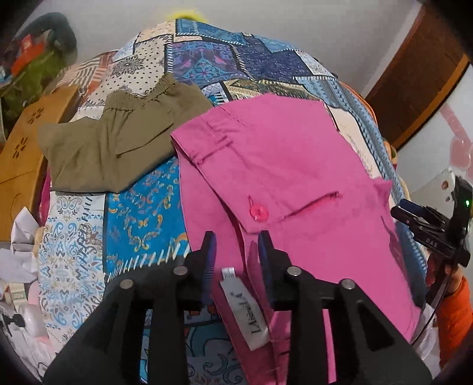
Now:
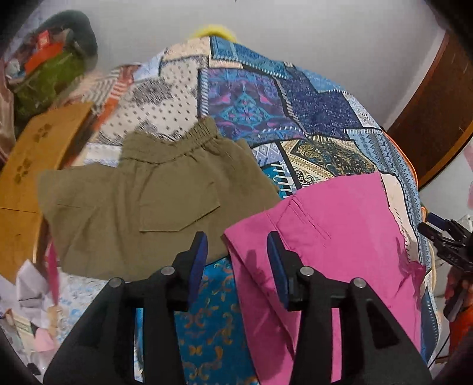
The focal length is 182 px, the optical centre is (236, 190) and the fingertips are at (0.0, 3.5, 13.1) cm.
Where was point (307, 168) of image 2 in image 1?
[241, 92]
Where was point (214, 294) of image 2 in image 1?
[162, 177]
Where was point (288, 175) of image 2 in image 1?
[225, 98]
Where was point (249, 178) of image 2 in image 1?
[196, 104]
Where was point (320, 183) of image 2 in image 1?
[248, 98]
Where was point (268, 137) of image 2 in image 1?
[215, 81]
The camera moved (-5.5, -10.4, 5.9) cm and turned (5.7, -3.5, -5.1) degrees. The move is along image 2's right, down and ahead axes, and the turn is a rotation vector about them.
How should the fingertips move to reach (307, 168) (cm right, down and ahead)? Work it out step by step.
Same point in image 1: (241, 92)
Lens distortion: too large to triangulate
Depth ~ 22.6 cm
Right of the camera ~ 9.3 cm
Down from the camera ~ -3.0 cm
Offset = (right, down, depth) - fingertips = (9.3, -3.0, 22.6) - (0.0, 3.5, 13.1) = (9.3, -6.5, 9.5) cm
Would the fingertips close on that exact spot? no
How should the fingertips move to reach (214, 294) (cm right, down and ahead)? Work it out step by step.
Same point in image 1: (162, 177)
Lens distortion: too large to triangulate
Depth ~ 15.8 cm
Right of the camera ~ -2.2 cm
Down from the camera ~ 10.3 cm
Offset = (right, down, depth) - fingertips = (-2.2, 10.3, 15.8) - (0.0, 3.5, 13.1) = (-2.2, 6.8, 2.7) cm
Would the fingertips close on that exact spot? no
